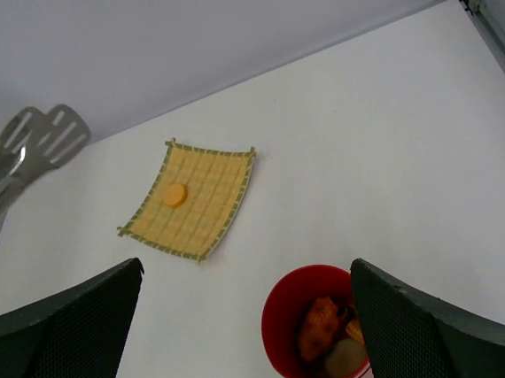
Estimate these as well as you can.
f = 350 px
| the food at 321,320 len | 7.9 cm |
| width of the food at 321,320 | 3.7 cm |
